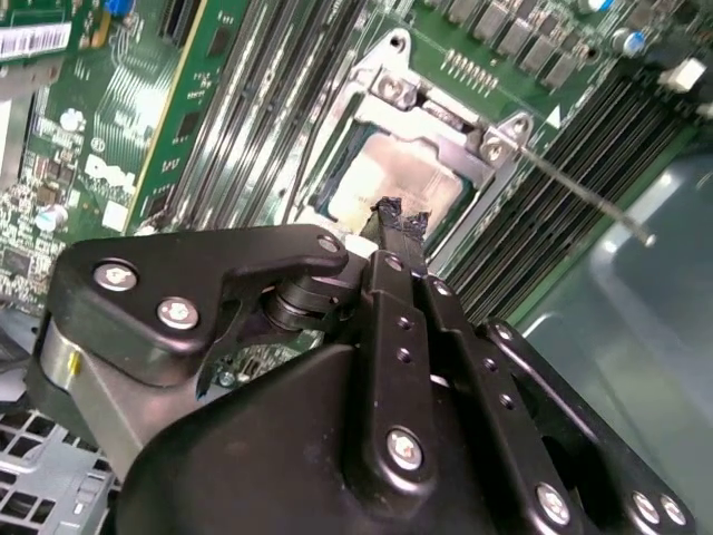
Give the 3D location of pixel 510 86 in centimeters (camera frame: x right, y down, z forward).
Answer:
(5.7, -6.5, 16.0)

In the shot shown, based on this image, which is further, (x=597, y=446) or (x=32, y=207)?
(x=32, y=207)

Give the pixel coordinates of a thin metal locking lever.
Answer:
[575,187]

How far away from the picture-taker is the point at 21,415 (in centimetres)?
23.7

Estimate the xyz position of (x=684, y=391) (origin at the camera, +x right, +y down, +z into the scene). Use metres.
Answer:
(0.104, 0.040, 0.137)

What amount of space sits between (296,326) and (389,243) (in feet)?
0.149

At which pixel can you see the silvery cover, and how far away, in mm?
(446,122), 163 mm

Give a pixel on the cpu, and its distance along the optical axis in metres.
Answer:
(403, 177), 0.171 metres

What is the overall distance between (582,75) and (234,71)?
125 millimetres

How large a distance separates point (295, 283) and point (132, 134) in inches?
4.33

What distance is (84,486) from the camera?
8.92 inches

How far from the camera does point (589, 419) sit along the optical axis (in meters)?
0.099

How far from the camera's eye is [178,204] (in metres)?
0.179

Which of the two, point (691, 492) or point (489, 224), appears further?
point (489, 224)

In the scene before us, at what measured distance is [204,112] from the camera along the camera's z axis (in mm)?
159

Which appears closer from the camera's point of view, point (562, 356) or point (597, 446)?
point (597, 446)

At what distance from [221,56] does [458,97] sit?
85 millimetres

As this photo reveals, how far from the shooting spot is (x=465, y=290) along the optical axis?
205 millimetres

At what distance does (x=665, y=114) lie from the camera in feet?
0.531

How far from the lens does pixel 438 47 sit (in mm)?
154
